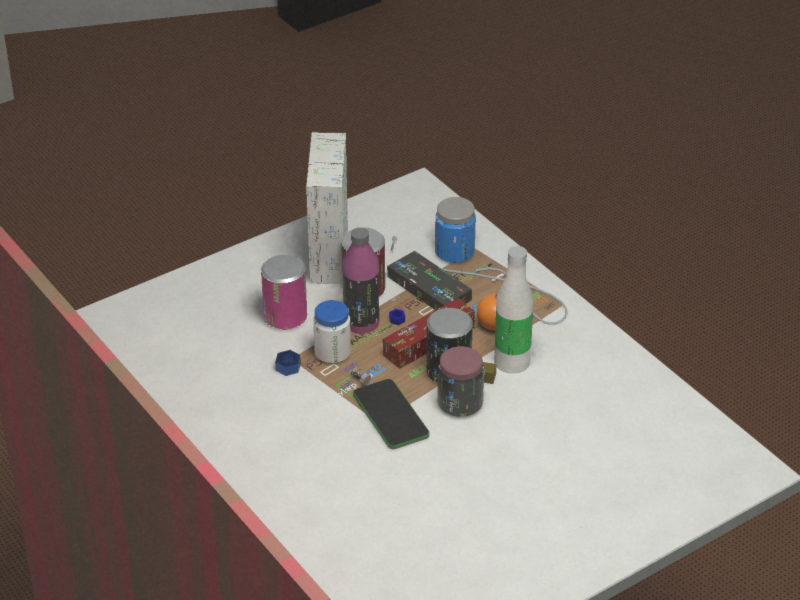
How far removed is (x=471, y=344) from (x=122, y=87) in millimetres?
2577

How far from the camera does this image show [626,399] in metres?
3.08

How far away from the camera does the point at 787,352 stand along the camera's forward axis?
451.0 cm

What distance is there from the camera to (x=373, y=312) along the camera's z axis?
318.5cm

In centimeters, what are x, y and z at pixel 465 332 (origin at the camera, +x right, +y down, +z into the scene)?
(10.5, 5.2, 304.1)

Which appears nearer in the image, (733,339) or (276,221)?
(733,339)

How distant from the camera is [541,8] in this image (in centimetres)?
572.7

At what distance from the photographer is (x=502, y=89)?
5.38m

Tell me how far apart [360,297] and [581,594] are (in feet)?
2.21

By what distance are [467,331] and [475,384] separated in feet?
0.30

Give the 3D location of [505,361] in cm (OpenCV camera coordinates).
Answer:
(17.3, 10.1, 311.3)

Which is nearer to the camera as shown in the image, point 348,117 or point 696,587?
point 696,587

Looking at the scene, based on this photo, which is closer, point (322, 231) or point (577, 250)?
point (322, 231)

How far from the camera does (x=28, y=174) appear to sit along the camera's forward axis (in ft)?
16.63

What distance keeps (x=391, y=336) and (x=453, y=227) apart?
0.27 metres

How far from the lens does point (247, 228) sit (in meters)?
4.88

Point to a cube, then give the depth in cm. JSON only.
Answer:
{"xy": [489, 372], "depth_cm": 309.2}

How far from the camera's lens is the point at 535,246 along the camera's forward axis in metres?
4.83
